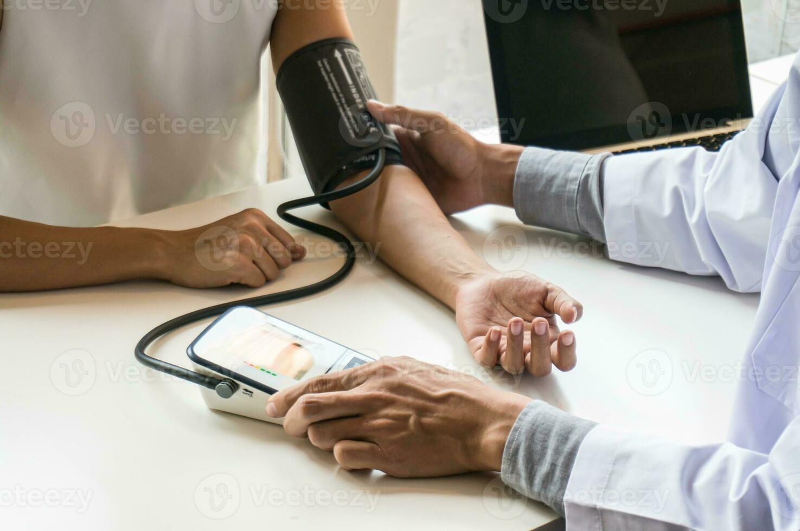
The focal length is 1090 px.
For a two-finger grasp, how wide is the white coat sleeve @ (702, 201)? 187 mm
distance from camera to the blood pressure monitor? 790 mm
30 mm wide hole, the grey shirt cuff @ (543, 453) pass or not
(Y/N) N
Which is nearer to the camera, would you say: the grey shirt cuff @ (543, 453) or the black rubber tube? the grey shirt cuff
